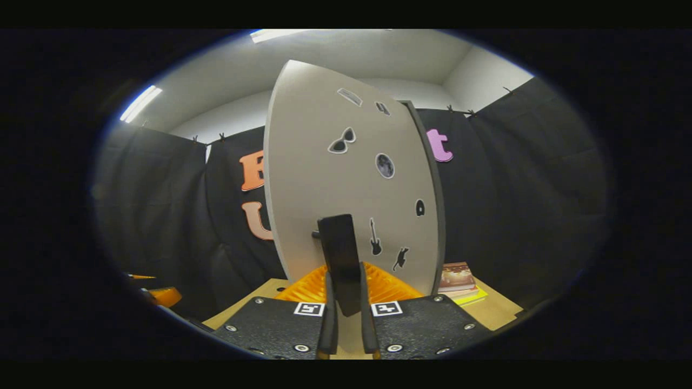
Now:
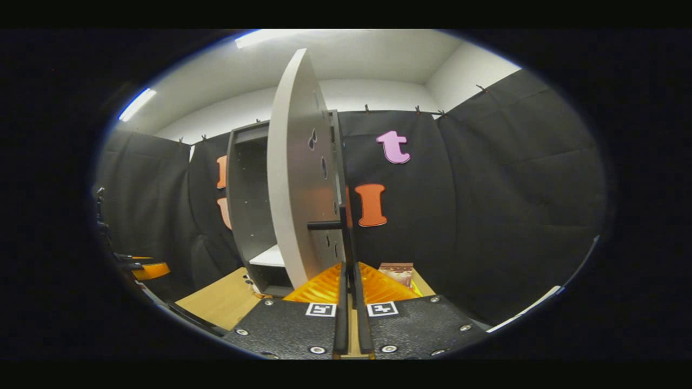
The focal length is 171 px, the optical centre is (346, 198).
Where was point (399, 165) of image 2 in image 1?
[443, 163]
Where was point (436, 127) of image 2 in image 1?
[470, 126]
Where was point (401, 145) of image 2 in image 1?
[443, 143]
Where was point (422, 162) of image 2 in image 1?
[463, 160]
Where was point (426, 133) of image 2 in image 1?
[462, 131]
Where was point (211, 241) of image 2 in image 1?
[234, 251]
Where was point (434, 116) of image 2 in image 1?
[466, 116]
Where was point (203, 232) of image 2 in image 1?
[225, 240]
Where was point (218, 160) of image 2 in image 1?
[241, 159]
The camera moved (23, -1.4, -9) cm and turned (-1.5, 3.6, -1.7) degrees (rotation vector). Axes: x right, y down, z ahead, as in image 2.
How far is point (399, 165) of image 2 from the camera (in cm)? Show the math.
Match in image 1: (443, 163)
Lens distortion: too large to triangulate
Depth by eye ≈ 108.7 cm
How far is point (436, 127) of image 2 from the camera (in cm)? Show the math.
Match in image 1: (470, 126)
Lens distortion: too large to triangulate
Depth by eye ≈ 110.1 cm
